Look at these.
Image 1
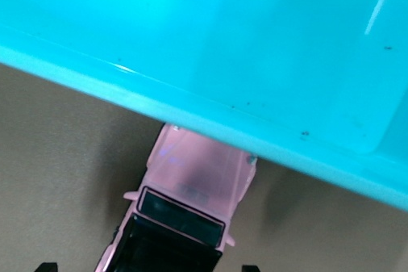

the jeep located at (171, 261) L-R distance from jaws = right: 1.0 cm
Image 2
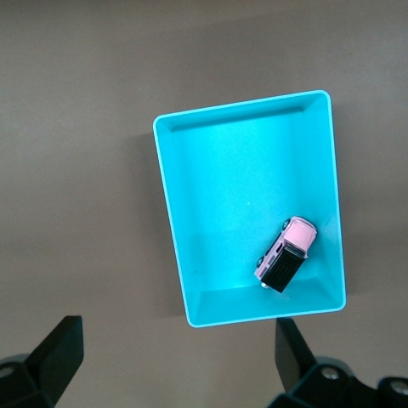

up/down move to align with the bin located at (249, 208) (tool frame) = up: 0.5 cm
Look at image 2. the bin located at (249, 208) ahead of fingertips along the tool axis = 41.9 cm
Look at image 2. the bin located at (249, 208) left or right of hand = right
